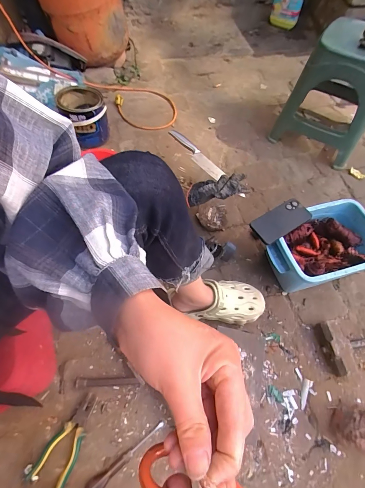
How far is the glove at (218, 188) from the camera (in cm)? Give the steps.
Edges: (187, 193), (245, 178)
Actual size across the line of sight ~ 15.6 cm
Apparent size = sqrt((245 - 187)**2 + (193 - 178)**2) = 60 px
Focal length ~ 270 px
Distance from the camera = focal length * actual size / apparent size = 270 * 15.6 / 60 = 70.2 cm
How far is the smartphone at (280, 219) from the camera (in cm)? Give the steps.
Edges: (256, 236), (304, 206)
Actual size across the line of sight ~ 14.1 cm
Apparent size = sqrt((304 - 256)**2 + (236 - 206)**2) = 57 px
Distance from the camera = focal length * actual size / apparent size = 270 * 14.1 / 57 = 66.8 cm
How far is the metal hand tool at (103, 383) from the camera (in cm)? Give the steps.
Edges: (74, 383), (140, 381)
Actual size across the line of sight ~ 15.5 cm
Apparent size = sqrt((140 - 74)**2 + (383 - 381)**2) = 66 px
Distance from the camera = focal length * actual size / apparent size = 270 * 15.5 / 66 = 63.4 cm
